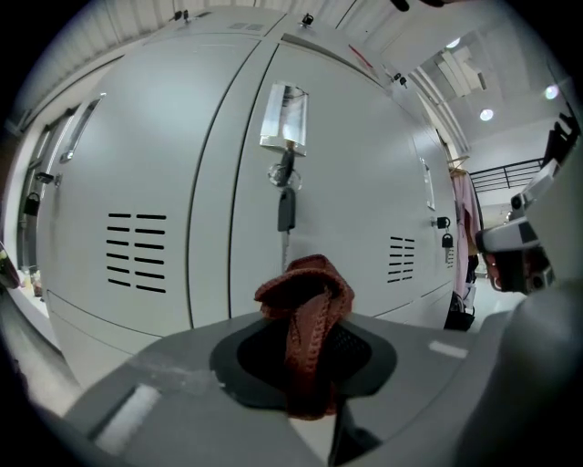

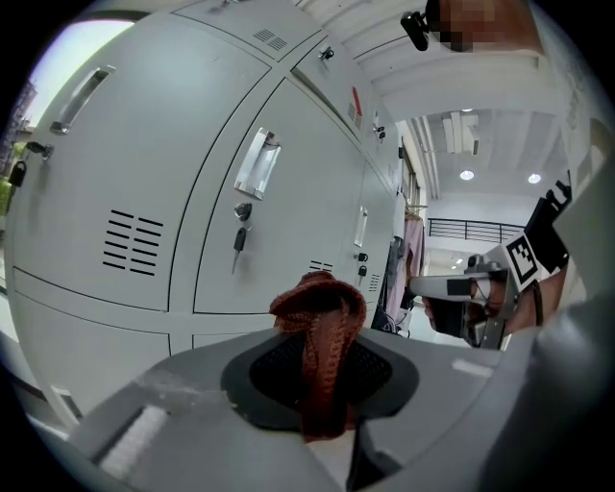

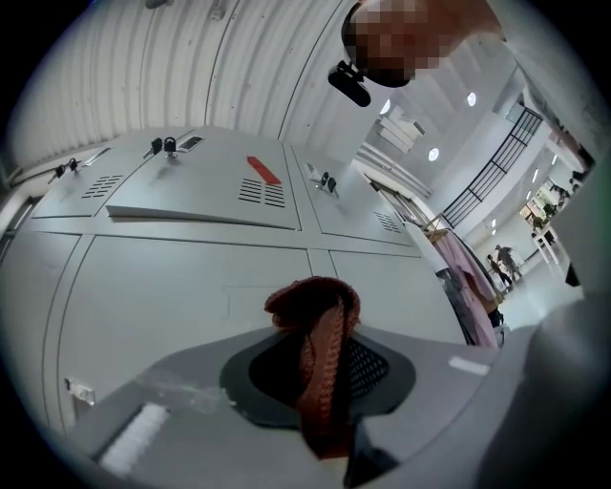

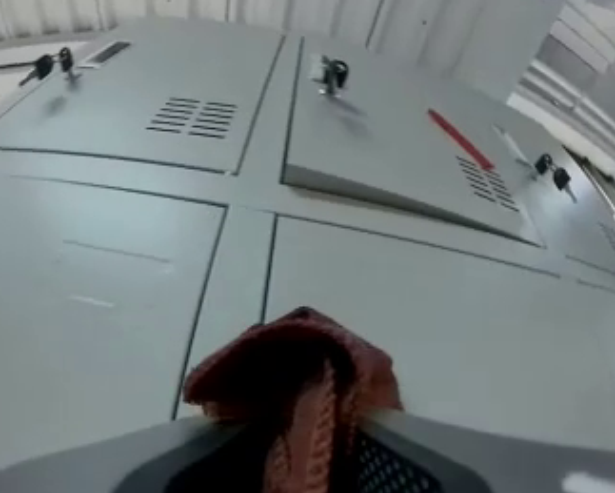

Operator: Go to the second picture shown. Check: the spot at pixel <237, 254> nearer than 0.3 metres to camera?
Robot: Yes
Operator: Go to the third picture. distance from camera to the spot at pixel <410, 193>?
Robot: 2.974 metres
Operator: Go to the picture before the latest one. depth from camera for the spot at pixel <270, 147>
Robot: 0.323 metres
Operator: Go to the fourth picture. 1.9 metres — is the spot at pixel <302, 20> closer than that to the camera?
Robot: Yes
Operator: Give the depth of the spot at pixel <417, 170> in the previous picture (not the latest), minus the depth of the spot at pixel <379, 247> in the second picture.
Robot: 1.994 metres
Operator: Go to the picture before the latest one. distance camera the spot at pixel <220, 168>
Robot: 0.187 metres
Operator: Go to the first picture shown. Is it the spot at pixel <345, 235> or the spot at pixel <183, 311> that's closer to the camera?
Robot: The spot at pixel <183, 311>
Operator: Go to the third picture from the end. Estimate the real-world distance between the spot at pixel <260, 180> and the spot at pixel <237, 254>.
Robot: 0.109 metres
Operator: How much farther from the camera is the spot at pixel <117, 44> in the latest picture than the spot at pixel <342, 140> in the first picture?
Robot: 0.156 metres
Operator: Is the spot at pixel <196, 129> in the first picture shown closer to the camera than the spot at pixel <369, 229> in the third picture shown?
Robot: Yes
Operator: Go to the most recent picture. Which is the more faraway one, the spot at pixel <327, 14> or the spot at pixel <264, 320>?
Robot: The spot at pixel <327, 14>
